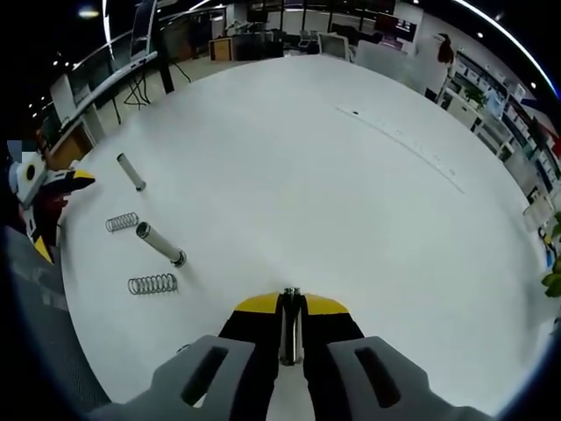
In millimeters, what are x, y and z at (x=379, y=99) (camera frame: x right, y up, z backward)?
(240, 298, -373)

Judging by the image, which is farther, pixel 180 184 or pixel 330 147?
pixel 330 147

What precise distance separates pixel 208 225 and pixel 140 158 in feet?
0.65

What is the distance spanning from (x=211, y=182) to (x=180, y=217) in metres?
0.05

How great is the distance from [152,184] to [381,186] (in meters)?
0.29

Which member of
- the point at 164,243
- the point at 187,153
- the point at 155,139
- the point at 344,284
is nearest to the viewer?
the point at 164,243

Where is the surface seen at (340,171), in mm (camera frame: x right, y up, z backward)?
(63, 51, -212)

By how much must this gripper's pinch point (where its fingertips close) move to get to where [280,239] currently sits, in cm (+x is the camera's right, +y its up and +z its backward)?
(-1.0, 3.9, -3.7)

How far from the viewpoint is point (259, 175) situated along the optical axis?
0.20 meters

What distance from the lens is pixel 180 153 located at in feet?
0.73

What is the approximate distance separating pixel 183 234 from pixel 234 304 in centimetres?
8.4

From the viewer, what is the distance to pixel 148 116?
305 mm

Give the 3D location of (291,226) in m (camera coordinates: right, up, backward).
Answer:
(0.003, -0.012, -0.170)

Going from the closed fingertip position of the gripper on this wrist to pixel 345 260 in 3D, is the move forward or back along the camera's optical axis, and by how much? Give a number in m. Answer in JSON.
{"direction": "forward", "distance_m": 0.028}

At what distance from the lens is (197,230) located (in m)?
0.16

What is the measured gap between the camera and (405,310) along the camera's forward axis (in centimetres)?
12.8

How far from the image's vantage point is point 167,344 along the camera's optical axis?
10.3 centimetres

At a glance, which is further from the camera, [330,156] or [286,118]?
[286,118]

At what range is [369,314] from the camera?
0.13 m

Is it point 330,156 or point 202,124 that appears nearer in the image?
point 330,156

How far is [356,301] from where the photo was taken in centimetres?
13.5

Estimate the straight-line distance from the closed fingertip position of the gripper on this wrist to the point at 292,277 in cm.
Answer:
2.2

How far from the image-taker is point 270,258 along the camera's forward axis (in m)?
0.15

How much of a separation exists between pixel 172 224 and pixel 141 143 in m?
0.22

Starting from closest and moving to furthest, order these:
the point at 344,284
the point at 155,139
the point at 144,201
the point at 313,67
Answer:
the point at 344,284 < the point at 144,201 < the point at 155,139 < the point at 313,67

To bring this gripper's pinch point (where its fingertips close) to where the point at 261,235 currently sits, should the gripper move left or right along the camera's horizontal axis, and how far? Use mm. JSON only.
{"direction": "left", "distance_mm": 27}

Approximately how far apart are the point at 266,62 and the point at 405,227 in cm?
70.4
